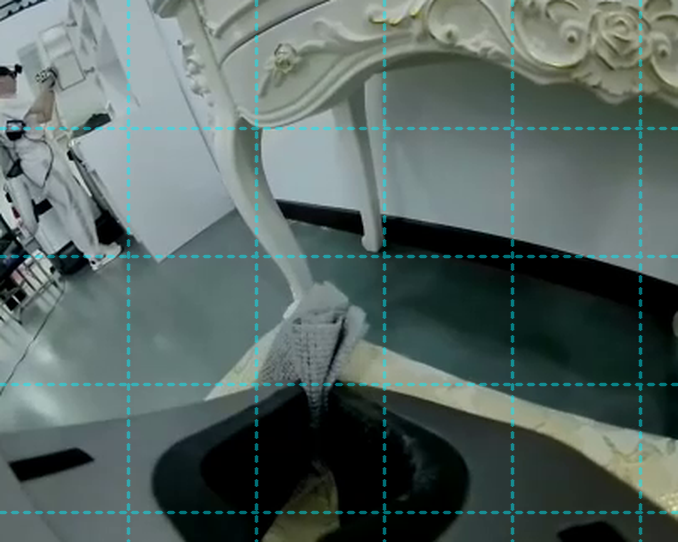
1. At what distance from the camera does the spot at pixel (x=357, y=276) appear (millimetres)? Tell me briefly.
About 805 mm.
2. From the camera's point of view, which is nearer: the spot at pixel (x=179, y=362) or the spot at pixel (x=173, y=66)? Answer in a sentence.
The spot at pixel (x=179, y=362) is nearer the lens.
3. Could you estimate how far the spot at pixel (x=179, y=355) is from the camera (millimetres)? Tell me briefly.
Close to 758 mm.
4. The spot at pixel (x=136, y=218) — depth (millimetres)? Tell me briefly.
1047 mm.
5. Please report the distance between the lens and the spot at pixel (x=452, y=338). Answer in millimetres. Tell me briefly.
584 mm from the camera.
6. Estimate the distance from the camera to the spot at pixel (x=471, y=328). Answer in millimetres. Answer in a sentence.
It's roughly 585 mm from the lens.
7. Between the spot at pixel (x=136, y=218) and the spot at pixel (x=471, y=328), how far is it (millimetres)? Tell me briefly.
Close to 1486 mm.
